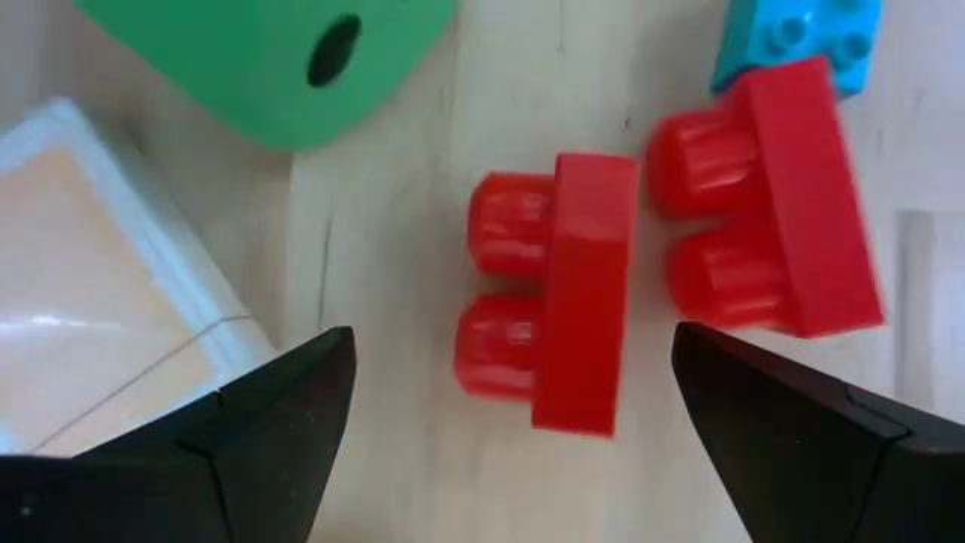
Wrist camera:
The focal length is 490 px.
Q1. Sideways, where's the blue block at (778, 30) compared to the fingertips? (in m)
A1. right by 0.066 m

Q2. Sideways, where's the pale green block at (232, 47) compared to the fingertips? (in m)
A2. left by 0.053 m

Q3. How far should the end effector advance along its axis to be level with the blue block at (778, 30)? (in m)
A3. about 0.042 m

